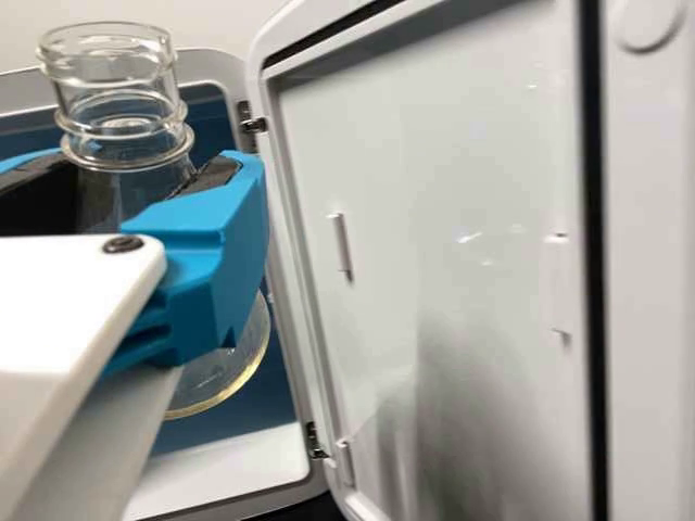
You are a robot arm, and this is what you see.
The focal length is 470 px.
is the spot at x=283, y=312 behind the spot at x=605, y=491 depth-wise
Answer yes or no.
Yes.
is the spot at x=312, y=345 behind the spot at x=310, y=20 depth-wise
Answer yes or no.
Yes.
is the spot at x=411, y=394 behind the spot at x=236, y=100 depth-wise
Answer yes or no.
No.
